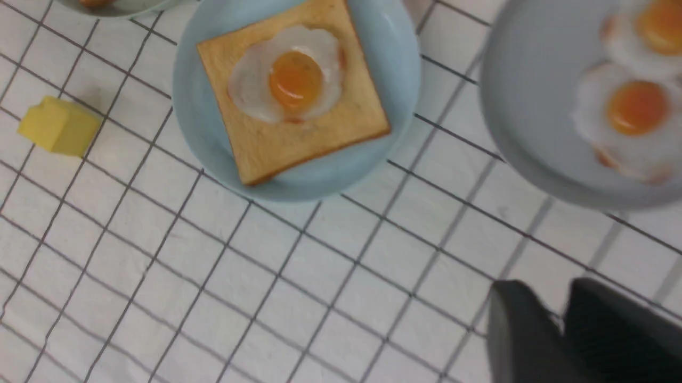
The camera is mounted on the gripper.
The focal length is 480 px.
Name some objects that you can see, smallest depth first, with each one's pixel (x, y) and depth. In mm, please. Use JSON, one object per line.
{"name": "fried egg", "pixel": [644, 36], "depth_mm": 319}
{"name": "fried egg", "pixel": [633, 125], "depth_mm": 324}
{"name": "fried egg", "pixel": [296, 75], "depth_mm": 337}
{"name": "gray plate", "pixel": [536, 53], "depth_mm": 341}
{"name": "toast slice", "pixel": [262, 150], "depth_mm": 348}
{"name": "light blue plate", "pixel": [385, 29], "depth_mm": 352}
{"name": "yellow block", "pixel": [55, 125], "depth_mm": 371}

